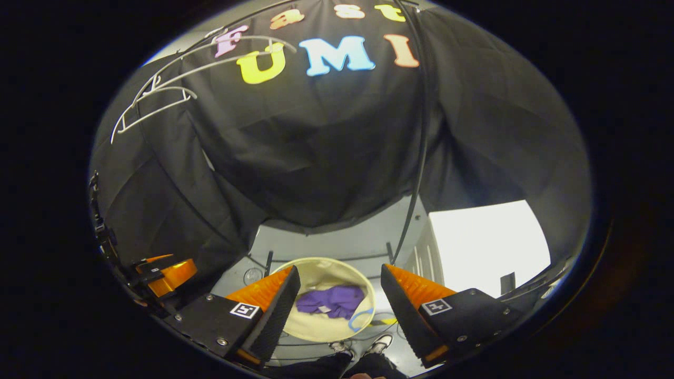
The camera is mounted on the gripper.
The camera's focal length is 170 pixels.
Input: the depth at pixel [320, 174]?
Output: The depth is 108.5 centimeters.
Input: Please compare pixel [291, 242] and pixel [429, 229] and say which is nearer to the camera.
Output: Pixel [429, 229] is closer to the camera.
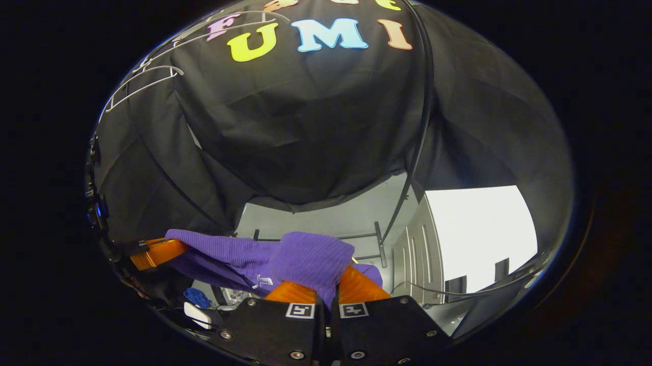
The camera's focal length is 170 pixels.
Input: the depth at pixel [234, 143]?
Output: The depth is 88.7 centimeters.
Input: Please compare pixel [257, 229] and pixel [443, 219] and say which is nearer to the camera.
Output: Pixel [443, 219] is closer to the camera.
